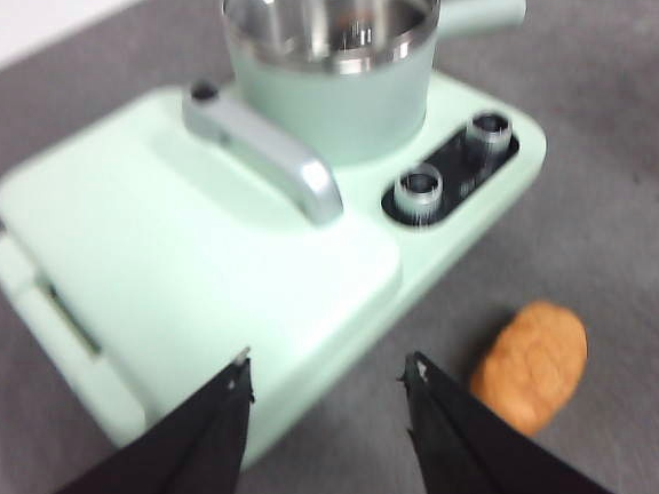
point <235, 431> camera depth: 10 cm
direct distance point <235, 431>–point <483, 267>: 33 cm
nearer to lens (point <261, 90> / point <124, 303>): point <124, 303>
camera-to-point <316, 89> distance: 34 cm
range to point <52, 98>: 58 cm
